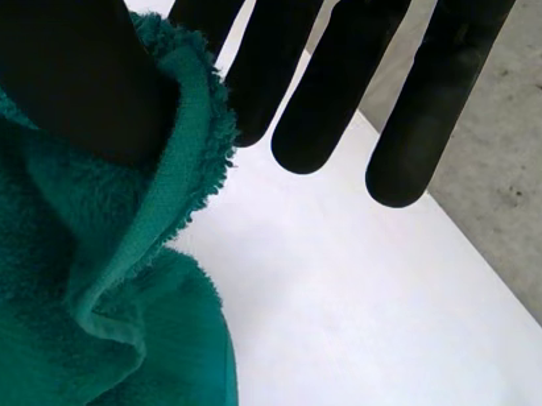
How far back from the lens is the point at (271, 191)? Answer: From the lens, the point at (271, 191) is about 412 mm away.
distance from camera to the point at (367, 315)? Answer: The z-distance from the camera to the point at (367, 315) is 393 mm.
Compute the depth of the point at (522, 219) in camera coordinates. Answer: The point at (522, 219) sits 602 mm from the camera.
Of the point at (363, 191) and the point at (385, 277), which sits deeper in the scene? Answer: As for the point at (363, 191) and the point at (385, 277), the farther away is the point at (363, 191).
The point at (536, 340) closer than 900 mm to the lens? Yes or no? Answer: yes
